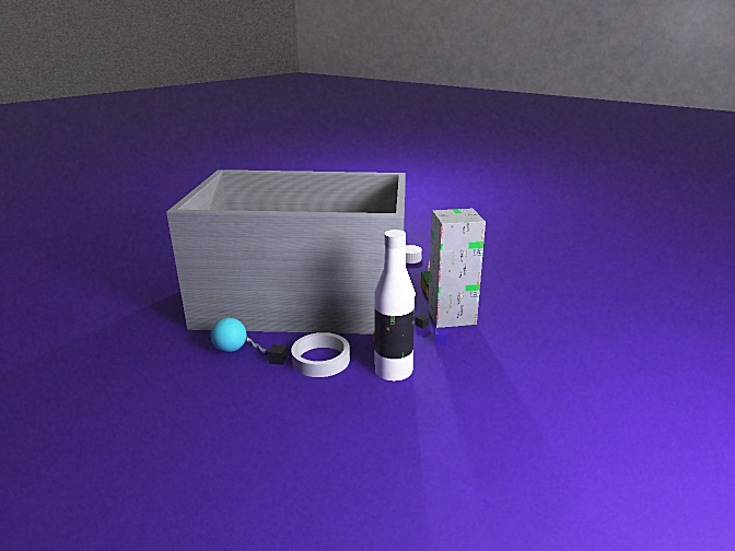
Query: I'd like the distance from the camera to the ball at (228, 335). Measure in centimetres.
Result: 89.2
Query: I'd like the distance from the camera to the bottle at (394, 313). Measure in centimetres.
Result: 79.3
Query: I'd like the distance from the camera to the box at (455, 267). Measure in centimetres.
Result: 93.5
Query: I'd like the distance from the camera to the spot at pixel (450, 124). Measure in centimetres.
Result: 277.6
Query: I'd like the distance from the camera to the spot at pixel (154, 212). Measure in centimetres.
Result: 156.5
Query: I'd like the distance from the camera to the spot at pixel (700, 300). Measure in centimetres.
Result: 106.4
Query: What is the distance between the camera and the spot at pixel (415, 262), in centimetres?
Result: 123.9
